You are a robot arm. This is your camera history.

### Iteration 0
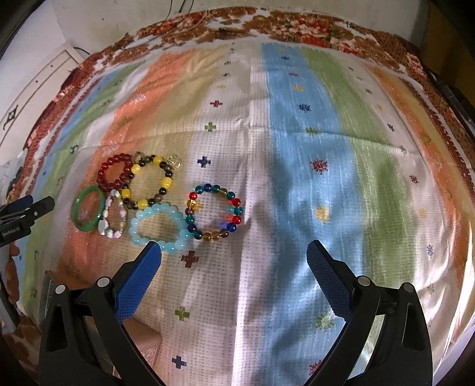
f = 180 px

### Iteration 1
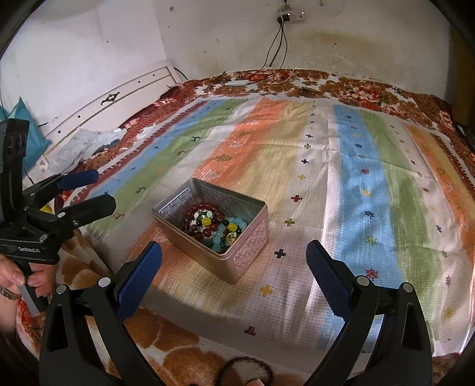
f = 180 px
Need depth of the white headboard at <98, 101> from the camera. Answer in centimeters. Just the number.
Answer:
73.9
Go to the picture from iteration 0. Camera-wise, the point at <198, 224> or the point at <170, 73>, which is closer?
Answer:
point at <198, 224>
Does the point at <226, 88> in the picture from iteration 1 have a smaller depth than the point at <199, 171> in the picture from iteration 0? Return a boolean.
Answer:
false
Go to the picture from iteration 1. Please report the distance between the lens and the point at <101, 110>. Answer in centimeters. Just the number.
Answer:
77.1
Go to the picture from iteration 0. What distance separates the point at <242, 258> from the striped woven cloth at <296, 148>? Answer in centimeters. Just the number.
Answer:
15.1
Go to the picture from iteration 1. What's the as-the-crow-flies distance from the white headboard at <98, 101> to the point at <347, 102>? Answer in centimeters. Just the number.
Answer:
132.9
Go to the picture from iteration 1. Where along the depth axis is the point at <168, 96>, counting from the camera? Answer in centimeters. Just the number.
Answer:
103.3
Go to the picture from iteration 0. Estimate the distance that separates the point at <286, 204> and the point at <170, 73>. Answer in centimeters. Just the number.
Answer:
41.2
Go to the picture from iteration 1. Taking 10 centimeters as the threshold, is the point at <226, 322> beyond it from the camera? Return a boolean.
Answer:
true
